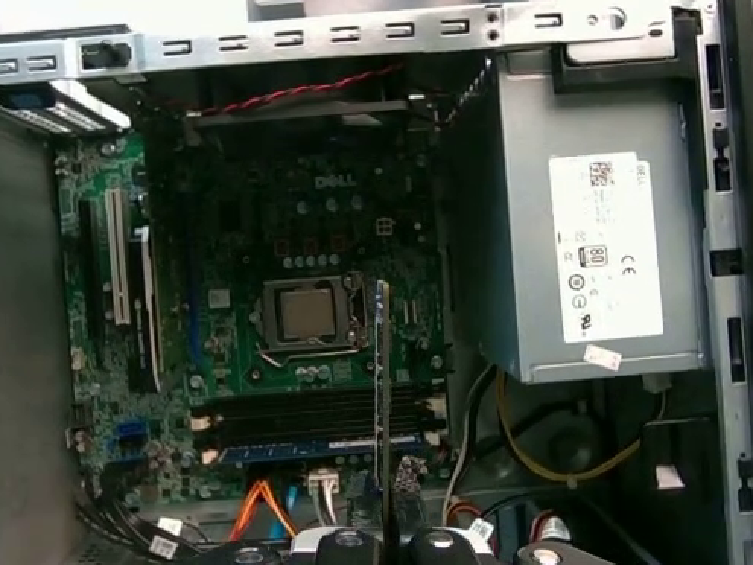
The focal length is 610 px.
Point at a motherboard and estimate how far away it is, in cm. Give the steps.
Location: (227, 261)
Endpoints: (69, 320), (446, 301)
Size in the image = sqrt((446 - 69)^2 + (320 - 301)^2) = 377 px
True size ≈ 24.5 cm
Depth = focal length * true size / size in the image = 610 * 24.5 / 377 = 39.6 cm
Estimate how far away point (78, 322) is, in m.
0.390
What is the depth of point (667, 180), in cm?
25.2
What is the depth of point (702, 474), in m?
0.253
